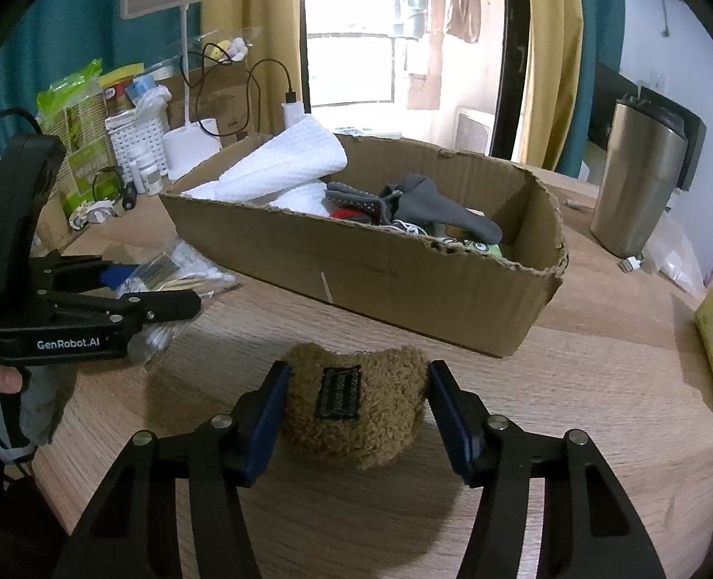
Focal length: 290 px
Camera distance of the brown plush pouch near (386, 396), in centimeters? 10.3 centimeters
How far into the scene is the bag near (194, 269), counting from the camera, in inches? 6.6 inches
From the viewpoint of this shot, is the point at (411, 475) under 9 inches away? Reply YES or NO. YES
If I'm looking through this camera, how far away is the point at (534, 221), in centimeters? 16.5 centimeters
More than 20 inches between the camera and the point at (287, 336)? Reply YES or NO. NO
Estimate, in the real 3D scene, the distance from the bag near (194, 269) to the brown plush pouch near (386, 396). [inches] 5.7 inches
